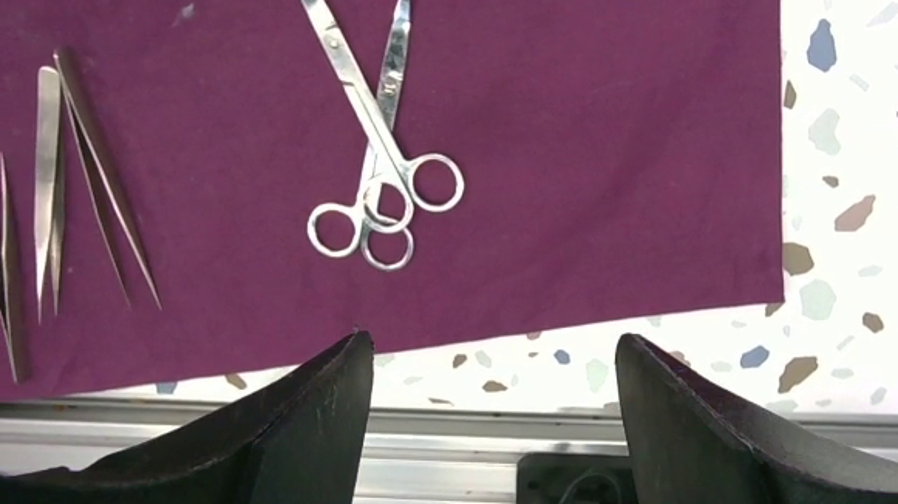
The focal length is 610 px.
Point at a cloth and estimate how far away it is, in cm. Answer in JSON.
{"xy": [595, 61], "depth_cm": 27.0}
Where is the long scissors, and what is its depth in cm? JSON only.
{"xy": [399, 172], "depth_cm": 29.2}
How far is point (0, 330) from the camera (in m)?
0.339
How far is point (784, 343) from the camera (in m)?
0.319
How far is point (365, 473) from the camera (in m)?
0.365
